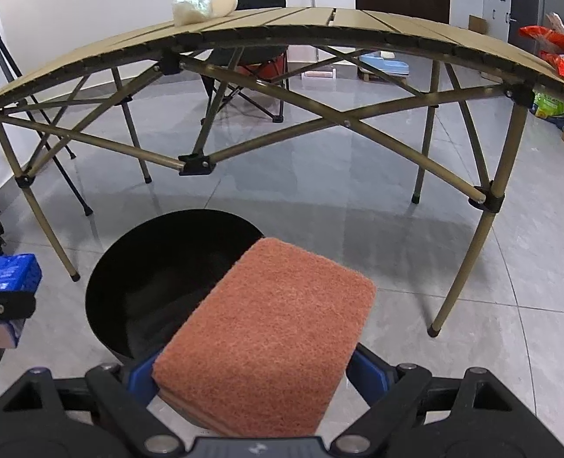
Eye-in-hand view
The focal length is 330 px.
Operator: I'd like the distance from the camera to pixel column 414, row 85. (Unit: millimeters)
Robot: Roughly 1760 mm.
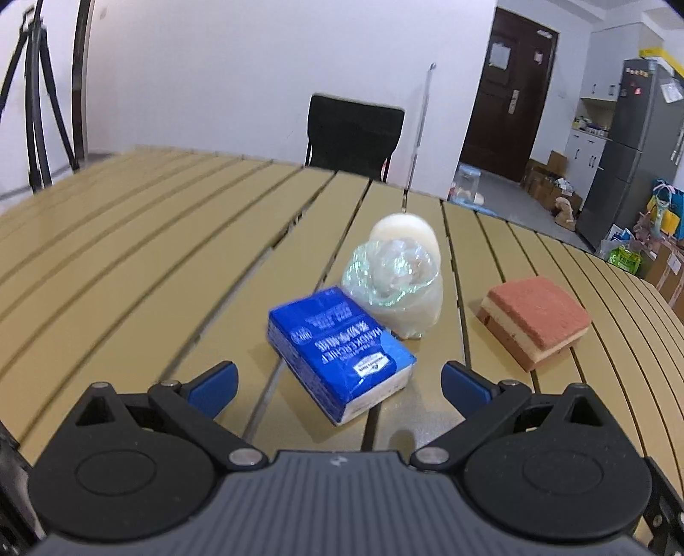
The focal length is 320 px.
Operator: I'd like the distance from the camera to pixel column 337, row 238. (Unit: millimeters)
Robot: Roughly 324 mm.
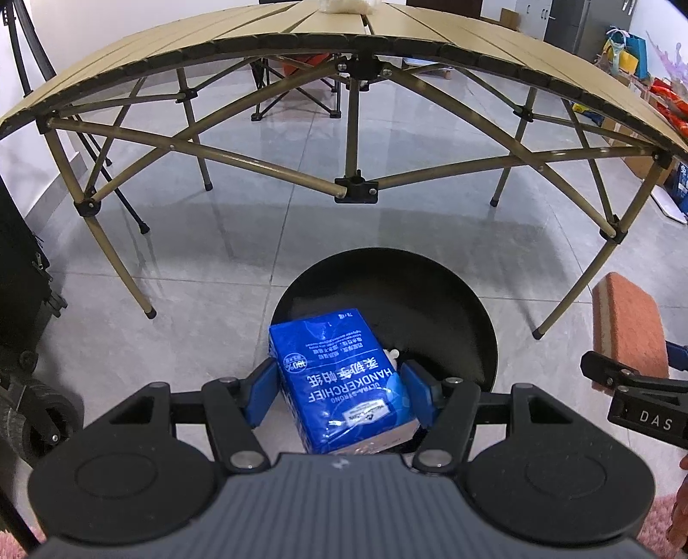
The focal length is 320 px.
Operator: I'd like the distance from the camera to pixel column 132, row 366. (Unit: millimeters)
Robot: Roughly 522 mm.
